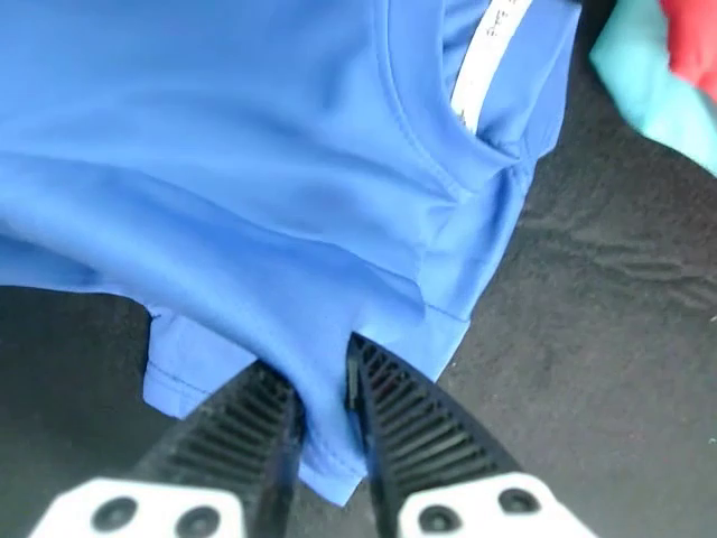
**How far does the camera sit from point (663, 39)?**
I'd estimate 0.180 m.

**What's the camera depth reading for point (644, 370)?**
0.241 m, roughly.

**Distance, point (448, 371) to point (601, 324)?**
Just about 0.073 m.

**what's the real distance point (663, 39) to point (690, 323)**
About 0.129 m.

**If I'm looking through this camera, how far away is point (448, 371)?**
Close to 0.237 m.

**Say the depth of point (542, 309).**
It's 0.231 m away.

